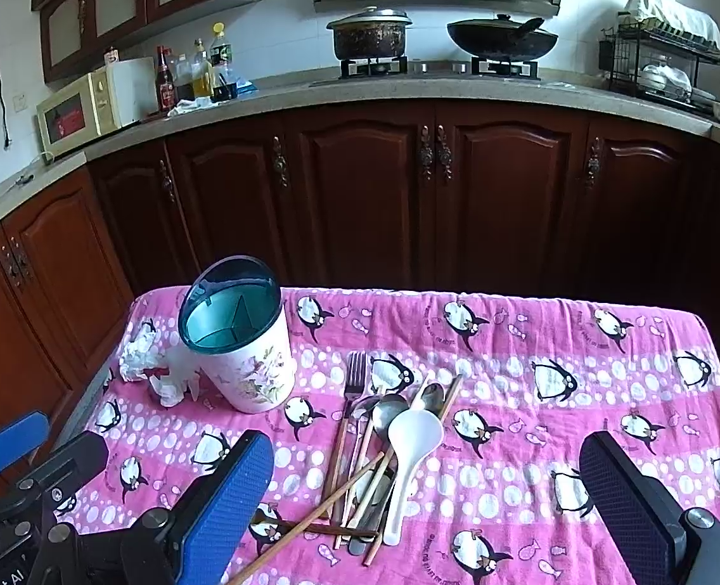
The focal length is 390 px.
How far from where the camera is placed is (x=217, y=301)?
0.446 m

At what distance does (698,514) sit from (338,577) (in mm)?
301

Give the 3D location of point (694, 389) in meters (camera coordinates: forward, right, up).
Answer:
(0.327, 0.392, -0.108)

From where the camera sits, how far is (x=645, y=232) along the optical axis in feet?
3.042

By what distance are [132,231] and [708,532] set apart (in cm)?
153.8

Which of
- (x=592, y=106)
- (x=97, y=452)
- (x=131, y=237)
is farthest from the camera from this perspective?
(x=131, y=237)

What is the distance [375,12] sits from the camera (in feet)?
3.060

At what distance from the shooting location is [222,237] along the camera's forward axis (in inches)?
47.81

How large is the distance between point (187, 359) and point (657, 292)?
4.316 feet

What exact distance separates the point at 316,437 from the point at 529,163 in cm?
86.5

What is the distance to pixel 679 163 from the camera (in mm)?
789

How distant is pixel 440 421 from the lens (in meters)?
0.384

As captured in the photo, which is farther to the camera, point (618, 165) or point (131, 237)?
point (131, 237)

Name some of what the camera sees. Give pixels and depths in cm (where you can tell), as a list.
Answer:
- black wok (503, 37): 86.3 cm
- cream microwave (94, 113)
- pink penguin-print cloth (544, 512): 28.1 cm
- dish rack (665, 62): 92.0 cm
- lidded pot (368, 33): 94.4 cm

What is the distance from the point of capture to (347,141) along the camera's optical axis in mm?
980

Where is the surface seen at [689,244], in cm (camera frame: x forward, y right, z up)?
(85.5, 96.3, 17.3)

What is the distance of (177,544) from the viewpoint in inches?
2.57

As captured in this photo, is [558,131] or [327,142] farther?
[327,142]
